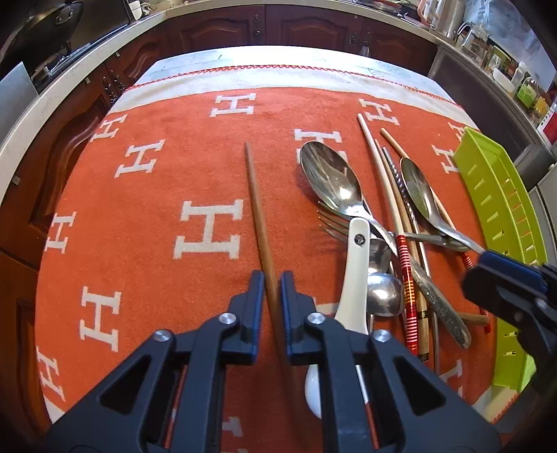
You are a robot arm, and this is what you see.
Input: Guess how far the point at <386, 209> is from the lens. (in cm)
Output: 15.4
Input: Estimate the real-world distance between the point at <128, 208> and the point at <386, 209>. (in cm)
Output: 21.1
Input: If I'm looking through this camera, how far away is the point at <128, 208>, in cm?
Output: 14.9
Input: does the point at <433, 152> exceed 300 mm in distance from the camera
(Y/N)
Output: N.
